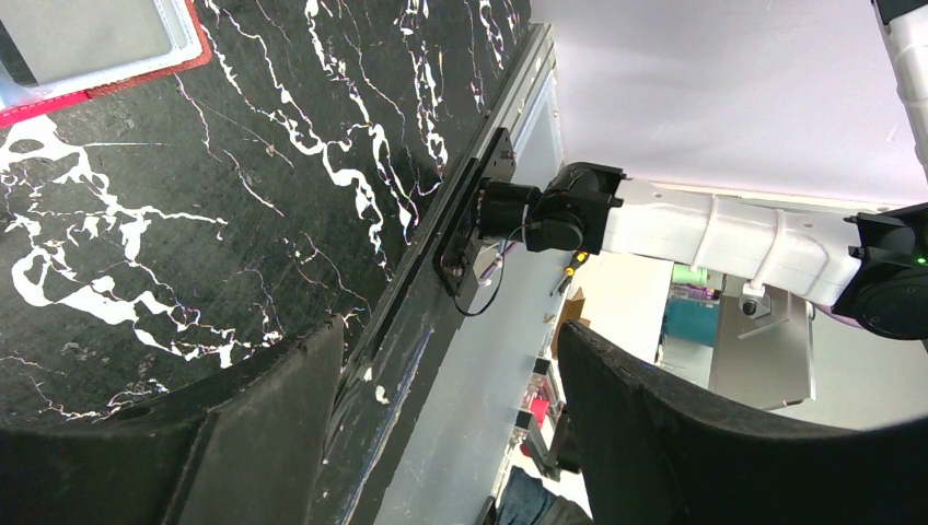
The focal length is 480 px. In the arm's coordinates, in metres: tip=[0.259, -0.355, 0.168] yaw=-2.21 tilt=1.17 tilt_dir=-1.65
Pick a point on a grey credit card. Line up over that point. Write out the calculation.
Grey credit card: at (69, 38)
Spot straight below the gripper: (147, 251)
Gap right in the image: about -0.018 m
Gap up in the image: about 0.085 m
Image right, in the arm's axes = (cos(yaw), sin(yaw)) = (cos(-2.21), sin(-2.21)) = (-0.597, -0.803)
Image up, in the arm's axes = (-sin(yaw), cos(yaw)) = (0.803, -0.597)
Move = gap right * image right + gap up * image up = -0.018 * (-0.597, -0.803) + 0.085 * (0.803, -0.597) = (0.079, -0.036) m
Target = tip + move = (0.259, -0.355) + (0.079, -0.036) = (0.338, -0.391) m
Length of the move = sqrt(0.079^2 + (-0.036)^2) = 0.087 m
Lined up before moving (within 0.02 m)? 0.087 >= 0.02, so no
